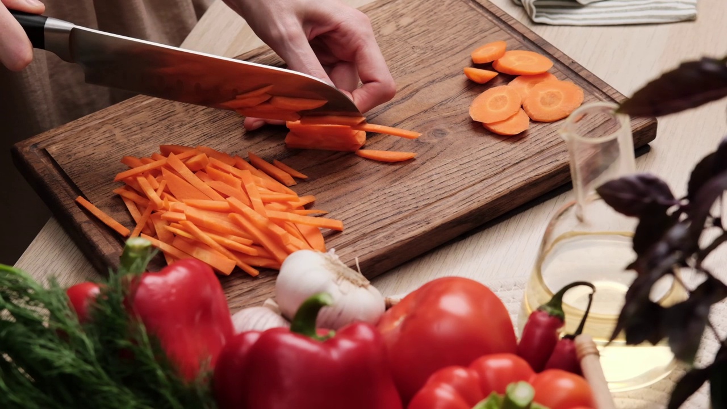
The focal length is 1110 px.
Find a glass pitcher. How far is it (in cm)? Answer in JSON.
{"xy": [597, 248], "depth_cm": 62.6}
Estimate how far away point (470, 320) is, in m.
0.566
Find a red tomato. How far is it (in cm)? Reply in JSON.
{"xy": [443, 330], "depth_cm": 56.4}
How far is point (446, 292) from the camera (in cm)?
58.0
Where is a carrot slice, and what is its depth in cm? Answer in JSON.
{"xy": [306, 220], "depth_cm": 76.4}
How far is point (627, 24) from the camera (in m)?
0.979
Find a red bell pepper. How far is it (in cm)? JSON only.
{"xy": [305, 367], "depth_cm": 51.9}
